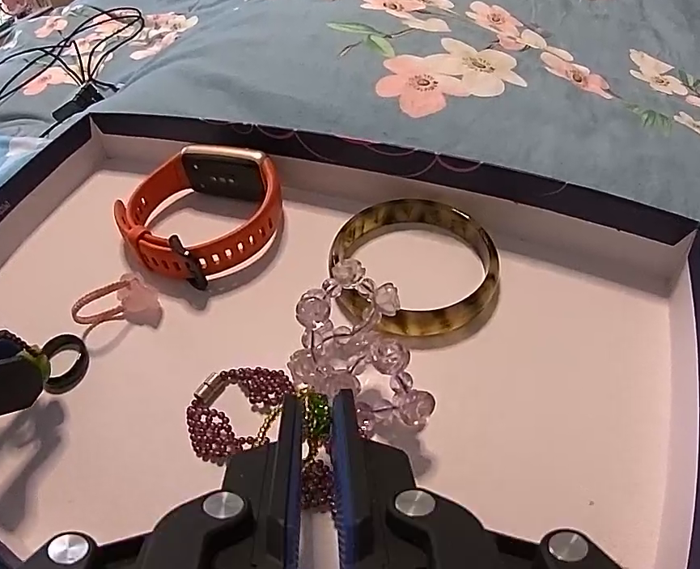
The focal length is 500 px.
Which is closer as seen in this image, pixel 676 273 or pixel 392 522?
pixel 392 522

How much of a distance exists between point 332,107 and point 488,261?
259 millimetres

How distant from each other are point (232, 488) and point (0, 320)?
161 mm

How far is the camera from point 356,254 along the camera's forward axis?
188 millimetres

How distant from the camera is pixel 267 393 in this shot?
150 mm

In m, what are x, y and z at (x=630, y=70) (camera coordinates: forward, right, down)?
(0.527, 0.367, -0.275)

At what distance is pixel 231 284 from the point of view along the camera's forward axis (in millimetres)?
183

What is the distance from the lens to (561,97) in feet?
1.309

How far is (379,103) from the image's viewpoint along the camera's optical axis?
38.1 centimetres

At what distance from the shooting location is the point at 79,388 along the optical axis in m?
0.155

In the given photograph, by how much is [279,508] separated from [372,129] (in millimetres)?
333

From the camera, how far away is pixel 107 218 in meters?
0.216

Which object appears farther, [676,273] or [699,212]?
[699,212]

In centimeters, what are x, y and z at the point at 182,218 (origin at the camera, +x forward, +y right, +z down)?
(21.0, -7.4, -3.0)

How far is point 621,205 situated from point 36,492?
0.746 feet

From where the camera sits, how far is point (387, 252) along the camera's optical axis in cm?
18.9

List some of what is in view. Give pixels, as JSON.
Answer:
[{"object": "thin gold chain", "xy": [314, 414]}, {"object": "purple beaded bracelet", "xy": [221, 422]}, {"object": "mottled bangle", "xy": [417, 275]}, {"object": "clear crystal bracelet", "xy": [359, 341]}]

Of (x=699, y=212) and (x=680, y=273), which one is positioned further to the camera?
(x=699, y=212)
